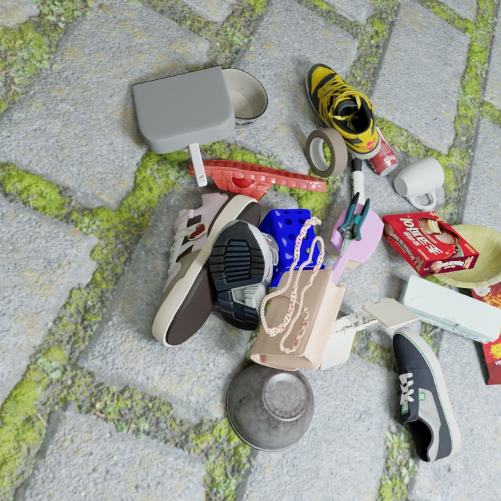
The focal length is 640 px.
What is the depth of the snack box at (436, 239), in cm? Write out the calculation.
Edge pixels: (382, 217), (474, 266)
Actual size across the view ≈ 20.4 cm
Apparent size = √((474 - 382)² + (266 - 217)²) = 104 px
Depth = focal length × actual size / apparent size = 640 × 20.4 / 104 = 125.5 cm
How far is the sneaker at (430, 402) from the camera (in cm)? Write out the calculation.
Edge pixels: (401, 327), (438, 460)
Actual size across the view ≈ 23.9 cm
Apparent size = √((438 - 401)² + (460 - 327)²) = 138 px
Depth = focal length × actual size / apparent size = 640 × 23.9 / 138 = 110.8 cm
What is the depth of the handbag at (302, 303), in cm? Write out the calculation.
Edge pixels: (319, 220), (270, 368)
Actual size across the view ≈ 23.4 cm
Apparent size = √((319 - 270)² + (368 - 220)²) = 156 px
Depth = focal length × actual size / apparent size = 640 × 23.4 / 156 = 96.0 cm
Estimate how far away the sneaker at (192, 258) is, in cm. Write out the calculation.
Edge pixels: (242, 194), (162, 344)
Actual size across the view ≈ 27.2 cm
Apparent size = √((242 - 162)² + (344 - 194)²) = 170 px
Depth = focal length × actual size / apparent size = 640 × 27.2 / 170 = 102.4 cm
